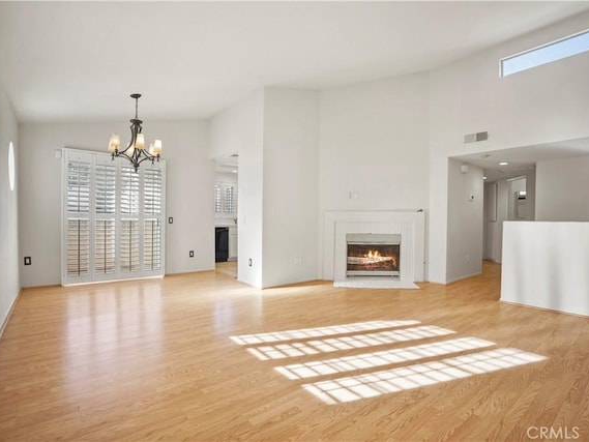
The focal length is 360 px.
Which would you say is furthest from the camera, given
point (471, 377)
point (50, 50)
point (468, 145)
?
point (468, 145)

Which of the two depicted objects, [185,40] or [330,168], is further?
[330,168]

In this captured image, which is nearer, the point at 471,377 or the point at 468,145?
the point at 471,377

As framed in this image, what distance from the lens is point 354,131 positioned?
20.9 ft

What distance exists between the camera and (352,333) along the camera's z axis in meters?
3.54

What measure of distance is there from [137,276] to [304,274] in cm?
308

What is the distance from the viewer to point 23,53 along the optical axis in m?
3.38

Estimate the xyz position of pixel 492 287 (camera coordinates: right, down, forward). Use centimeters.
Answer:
(328, 110, 582)

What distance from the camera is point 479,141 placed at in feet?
17.5

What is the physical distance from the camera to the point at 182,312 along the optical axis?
438 cm

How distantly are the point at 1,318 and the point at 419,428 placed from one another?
4105 millimetres

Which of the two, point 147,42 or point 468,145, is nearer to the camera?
point 147,42

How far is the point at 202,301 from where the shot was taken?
4920 millimetres

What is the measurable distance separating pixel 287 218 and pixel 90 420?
4.27 metres

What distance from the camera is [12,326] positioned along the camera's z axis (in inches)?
151

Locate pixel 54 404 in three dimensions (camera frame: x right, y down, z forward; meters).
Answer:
(-1.49, 1.14, 2.27)

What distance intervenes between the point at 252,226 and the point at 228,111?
7.64 ft

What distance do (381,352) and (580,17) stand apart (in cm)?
463

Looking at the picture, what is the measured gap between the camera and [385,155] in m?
6.25

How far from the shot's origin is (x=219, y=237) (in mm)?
8921

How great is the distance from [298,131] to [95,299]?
4.03 m

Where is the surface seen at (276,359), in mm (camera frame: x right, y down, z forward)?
(-142, 1131, 2914)

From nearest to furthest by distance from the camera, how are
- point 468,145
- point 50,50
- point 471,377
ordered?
point 471,377
point 50,50
point 468,145
